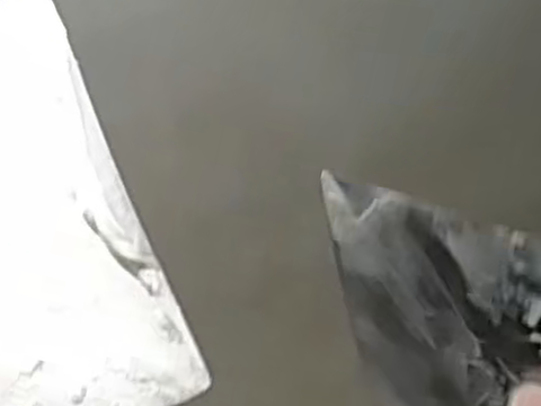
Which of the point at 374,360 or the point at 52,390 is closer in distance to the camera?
the point at 52,390

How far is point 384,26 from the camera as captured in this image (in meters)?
0.545

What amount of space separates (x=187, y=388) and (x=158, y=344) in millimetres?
16

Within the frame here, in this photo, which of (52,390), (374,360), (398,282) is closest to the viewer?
(52,390)

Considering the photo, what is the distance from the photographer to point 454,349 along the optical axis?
32.8 cm

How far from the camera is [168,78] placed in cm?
52.0

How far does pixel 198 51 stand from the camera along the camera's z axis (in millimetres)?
521

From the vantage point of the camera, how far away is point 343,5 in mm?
536

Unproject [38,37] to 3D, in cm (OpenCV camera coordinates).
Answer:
(-7.8, -5.6, 29.2)

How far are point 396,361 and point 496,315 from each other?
5.8cm

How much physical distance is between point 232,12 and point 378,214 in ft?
0.809

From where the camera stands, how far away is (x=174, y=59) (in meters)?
0.515

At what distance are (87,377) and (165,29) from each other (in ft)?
0.917

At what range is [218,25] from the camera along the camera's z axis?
1.697ft

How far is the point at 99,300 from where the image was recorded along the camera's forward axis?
273mm

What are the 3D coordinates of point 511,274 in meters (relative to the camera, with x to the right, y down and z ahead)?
(0.075, 0.023, 0.289)

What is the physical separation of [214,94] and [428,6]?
0.137 m

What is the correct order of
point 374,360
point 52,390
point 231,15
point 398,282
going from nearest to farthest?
point 52,390
point 398,282
point 374,360
point 231,15

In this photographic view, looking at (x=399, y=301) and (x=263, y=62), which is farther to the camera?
(x=263, y=62)

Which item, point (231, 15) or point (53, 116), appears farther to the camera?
point (231, 15)

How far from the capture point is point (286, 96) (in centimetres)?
56.0

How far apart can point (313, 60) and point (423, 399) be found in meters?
0.258

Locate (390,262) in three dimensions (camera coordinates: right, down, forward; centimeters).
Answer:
(4.2, 2.1, 31.9)
